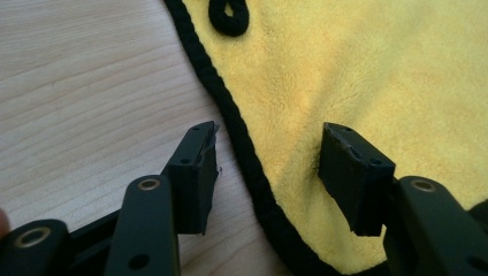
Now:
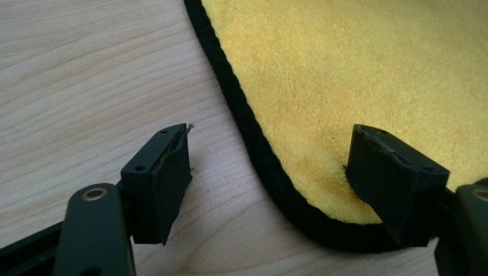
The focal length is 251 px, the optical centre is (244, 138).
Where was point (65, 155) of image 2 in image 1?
[34, 199]
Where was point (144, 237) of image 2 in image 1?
on the gripper
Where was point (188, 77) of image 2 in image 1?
[171, 107]
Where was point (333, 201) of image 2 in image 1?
[323, 241]
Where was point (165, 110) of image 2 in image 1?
[147, 145]
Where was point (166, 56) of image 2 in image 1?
[147, 84]
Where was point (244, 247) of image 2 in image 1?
out of view
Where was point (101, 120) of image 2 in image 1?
[77, 156]
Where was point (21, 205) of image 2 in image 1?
out of view
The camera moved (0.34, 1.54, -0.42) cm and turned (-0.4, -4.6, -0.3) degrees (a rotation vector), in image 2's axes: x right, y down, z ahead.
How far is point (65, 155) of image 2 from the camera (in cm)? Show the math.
In image 1: (34, 199)
Lens distortion: small
Corrected for the turn = (34, 199) rotated by (0.4, 4.6, 0.3) degrees = (66, 193)
Parallax in y = 193 − 155 = 38 px
Pixels from centre = 193 − 138 = 55 px
Depth = (focal length × move down − pixels from centre × move ahead) ÷ parallax = (251 × 1.54 − 55 × (-0.42)) ÷ 38 = (386.54 − (-23.1)) ÷ 38 = 409.64 ÷ 38 = 10.8 cm
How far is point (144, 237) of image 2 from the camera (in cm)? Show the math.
In image 1: it moves with the camera, so can't triangulate
Depth ≈ 6.8 cm
